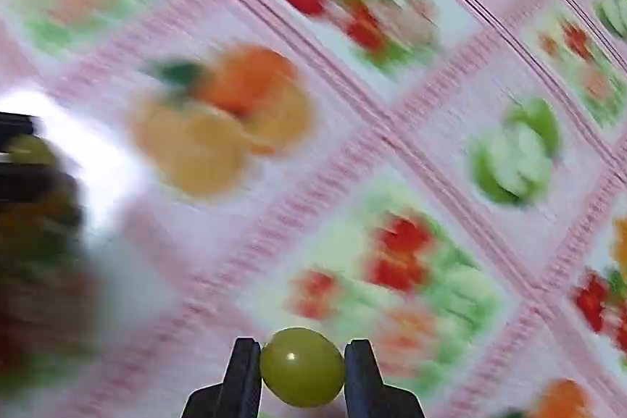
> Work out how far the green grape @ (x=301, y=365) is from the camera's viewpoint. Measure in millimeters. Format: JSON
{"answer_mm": 116}
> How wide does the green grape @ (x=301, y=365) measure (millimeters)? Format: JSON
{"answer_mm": 24}
